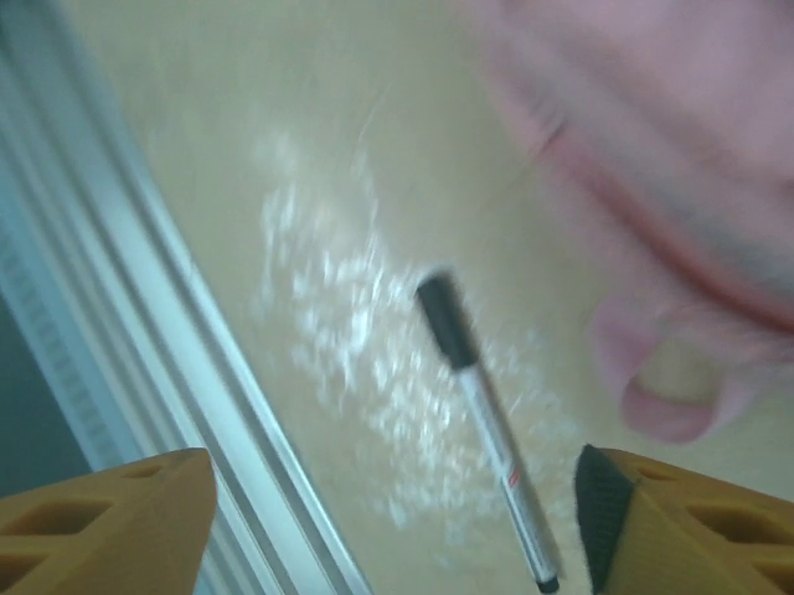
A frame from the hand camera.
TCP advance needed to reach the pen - 0.115 metres.
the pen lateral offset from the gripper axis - Right 0.016 metres.
